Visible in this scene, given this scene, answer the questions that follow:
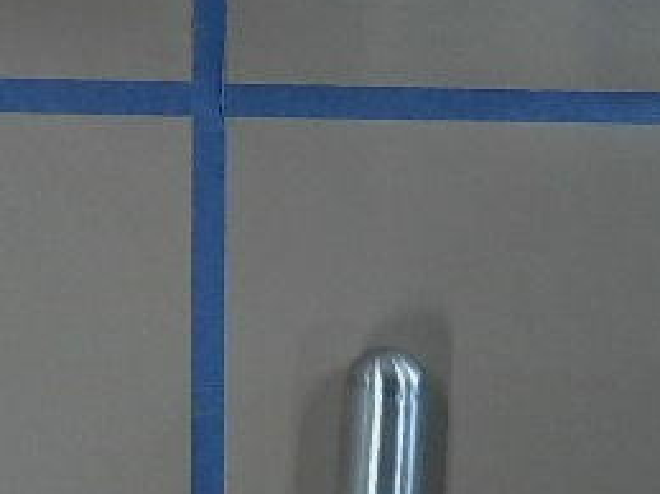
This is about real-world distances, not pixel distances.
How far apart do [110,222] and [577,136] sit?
0.469 feet

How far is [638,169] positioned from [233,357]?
0.14 m

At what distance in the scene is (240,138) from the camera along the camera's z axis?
34.8 cm

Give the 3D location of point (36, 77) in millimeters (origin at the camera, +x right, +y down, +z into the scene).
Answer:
(-84, -48, 339)

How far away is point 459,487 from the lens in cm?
36.2

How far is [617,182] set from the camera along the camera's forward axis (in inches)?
14.40

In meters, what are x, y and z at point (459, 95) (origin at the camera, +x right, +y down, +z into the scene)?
(0.039, -0.046, 0.357)

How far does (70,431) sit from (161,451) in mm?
27

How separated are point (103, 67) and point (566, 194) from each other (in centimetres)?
14.4

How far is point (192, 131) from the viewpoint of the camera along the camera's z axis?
0.35 meters

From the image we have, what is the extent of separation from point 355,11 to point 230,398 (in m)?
0.12

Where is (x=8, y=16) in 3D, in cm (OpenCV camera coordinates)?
(-9.1, -6.5, 33.7)

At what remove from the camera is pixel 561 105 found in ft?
1.19

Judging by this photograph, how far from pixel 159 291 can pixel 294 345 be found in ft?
0.14

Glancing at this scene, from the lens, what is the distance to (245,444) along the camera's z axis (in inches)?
13.86

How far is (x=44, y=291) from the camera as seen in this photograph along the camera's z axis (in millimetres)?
341

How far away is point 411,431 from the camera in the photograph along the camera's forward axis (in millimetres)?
351

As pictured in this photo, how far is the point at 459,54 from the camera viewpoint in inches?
14.05
